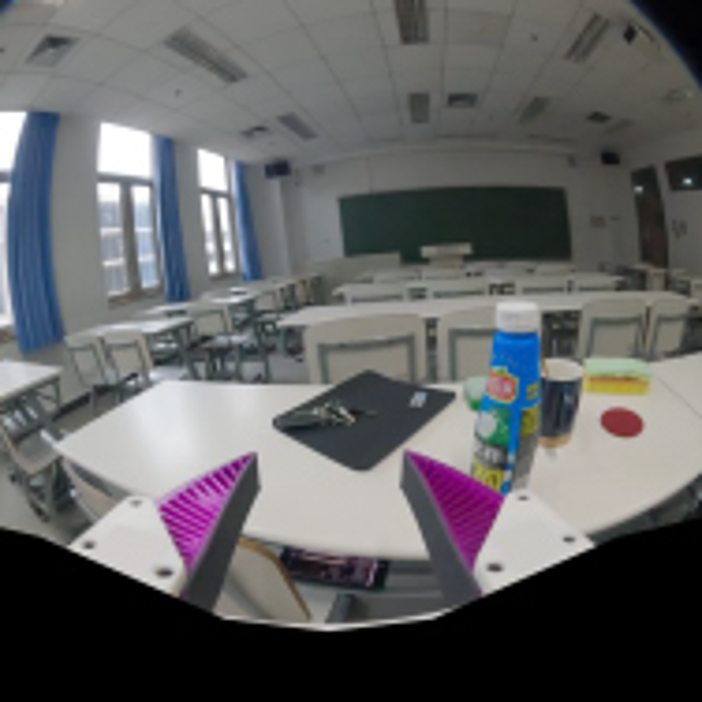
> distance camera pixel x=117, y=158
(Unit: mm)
2523 mm
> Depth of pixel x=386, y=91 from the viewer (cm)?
294.8 cm
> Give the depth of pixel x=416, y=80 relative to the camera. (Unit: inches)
104.3 in
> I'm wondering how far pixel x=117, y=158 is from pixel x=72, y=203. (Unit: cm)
91.8 cm
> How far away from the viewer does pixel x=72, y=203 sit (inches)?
80.4 in
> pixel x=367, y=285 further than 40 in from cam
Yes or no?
Yes
